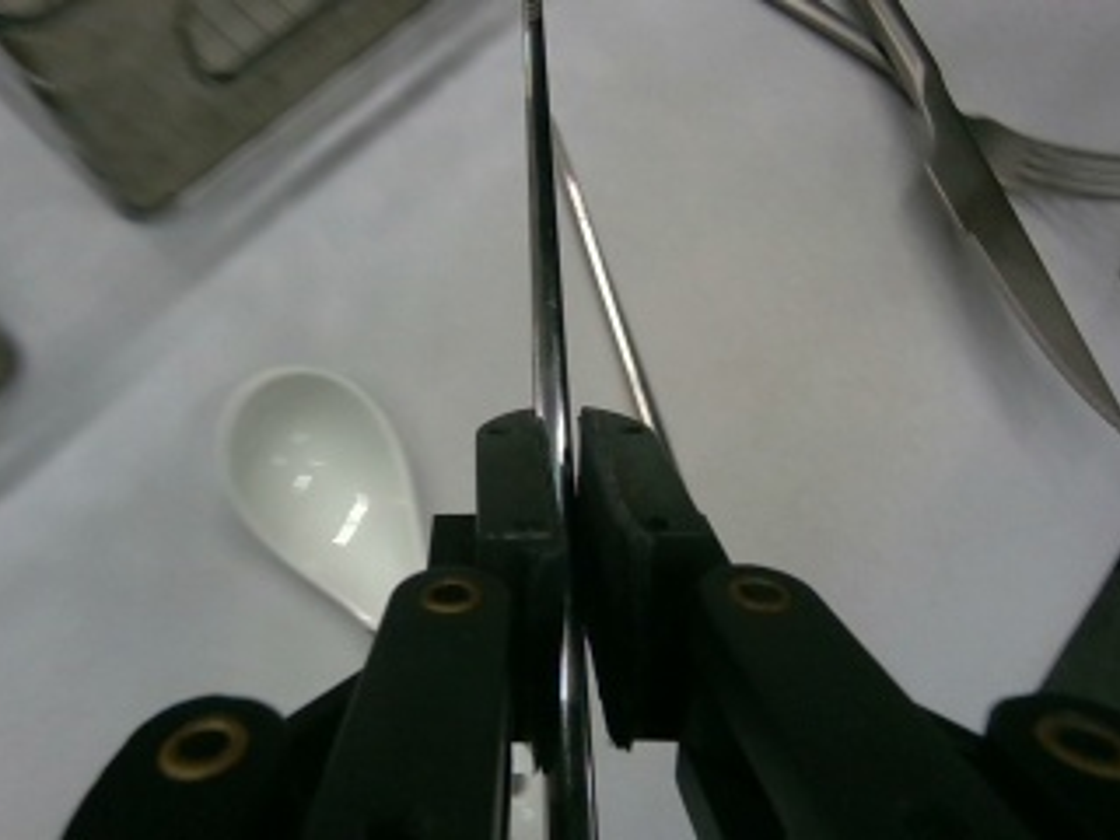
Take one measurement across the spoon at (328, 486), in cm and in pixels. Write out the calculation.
True size ≈ 4.4 cm
Opposite edges: (270, 545), (391, 424)
Size in the image = √((391 - 270)² + (545 - 424)²) = 171 px
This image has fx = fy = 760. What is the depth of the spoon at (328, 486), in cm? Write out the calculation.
Distance from the camera = focal length × true size / size in the image = 760 × 4.4 / 171 = 19.6 cm
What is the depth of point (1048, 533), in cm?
22.5
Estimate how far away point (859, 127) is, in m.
0.253
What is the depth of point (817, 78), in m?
0.257
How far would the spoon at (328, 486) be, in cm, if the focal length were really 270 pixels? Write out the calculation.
Distance from the camera = focal length × true size / size in the image = 270 × 4.4 / 171 = 6.9 cm
